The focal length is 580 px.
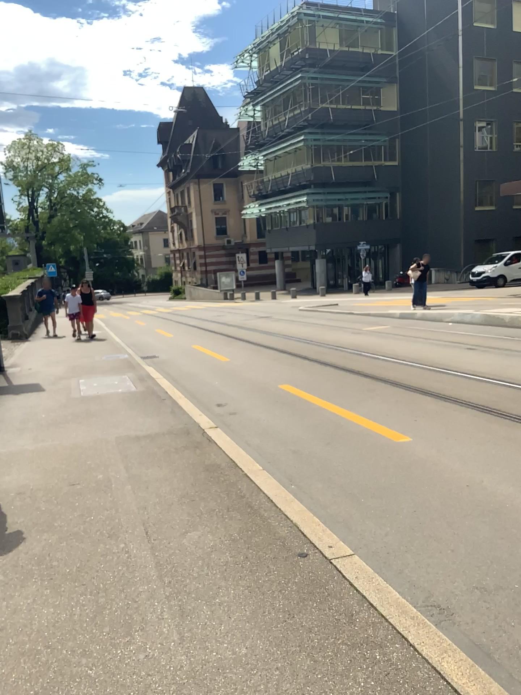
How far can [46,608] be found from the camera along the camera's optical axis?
8.57 ft

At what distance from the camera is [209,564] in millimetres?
2928

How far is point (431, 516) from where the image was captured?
11.4 ft

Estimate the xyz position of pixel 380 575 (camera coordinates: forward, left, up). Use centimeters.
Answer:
(287, -60, -116)

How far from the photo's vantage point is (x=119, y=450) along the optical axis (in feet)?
16.1

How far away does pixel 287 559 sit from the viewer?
2947mm

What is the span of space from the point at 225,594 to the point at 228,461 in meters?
1.85

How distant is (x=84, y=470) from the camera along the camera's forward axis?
14.7 ft

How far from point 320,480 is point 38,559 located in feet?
6.35

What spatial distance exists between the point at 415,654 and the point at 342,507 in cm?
148

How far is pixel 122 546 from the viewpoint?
3182 millimetres

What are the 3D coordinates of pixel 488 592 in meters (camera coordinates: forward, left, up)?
(2.69, -1.06, -1.17)

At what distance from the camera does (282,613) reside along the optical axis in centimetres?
247

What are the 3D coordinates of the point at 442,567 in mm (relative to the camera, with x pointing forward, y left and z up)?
(2914, -920, -1143)

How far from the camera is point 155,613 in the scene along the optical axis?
2.52 meters
